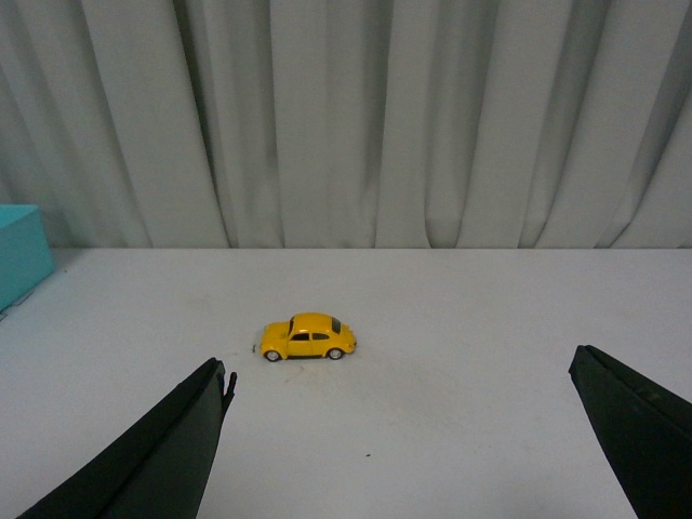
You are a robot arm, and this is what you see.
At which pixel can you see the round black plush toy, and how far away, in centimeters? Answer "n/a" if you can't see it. n/a
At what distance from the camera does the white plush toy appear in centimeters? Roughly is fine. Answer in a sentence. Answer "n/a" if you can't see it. n/a
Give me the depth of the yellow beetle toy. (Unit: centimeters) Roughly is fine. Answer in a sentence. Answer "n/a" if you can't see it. The estimated depth of the yellow beetle toy from the camera is 45 centimeters.
